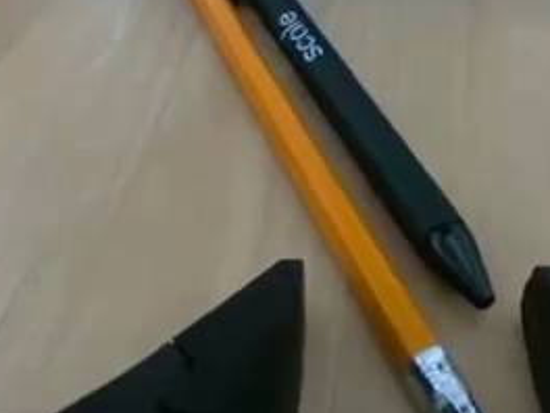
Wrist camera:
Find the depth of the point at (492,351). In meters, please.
Roughly 0.096 meters.

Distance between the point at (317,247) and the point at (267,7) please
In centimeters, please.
Roughly 6.0 centimeters.

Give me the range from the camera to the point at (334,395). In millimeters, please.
Roughly 94 millimeters.

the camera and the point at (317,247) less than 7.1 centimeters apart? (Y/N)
N.

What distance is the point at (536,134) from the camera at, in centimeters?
Roughly 12.2 centimeters.

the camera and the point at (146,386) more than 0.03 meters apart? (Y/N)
Y.

